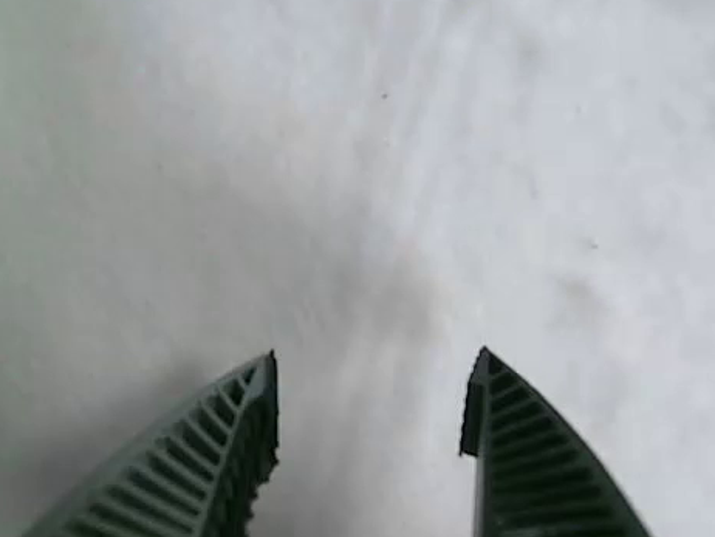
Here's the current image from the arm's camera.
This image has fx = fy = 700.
the spot at pixel (599, 172) depth from viewpoint - 123 mm.
the spot at pixel (373, 2) depth from viewpoint - 118 mm.
the spot at pixel (143, 149) depth from viewpoint - 126 mm.
the spot at pixel (113, 61) depth from viewpoint - 123 mm.
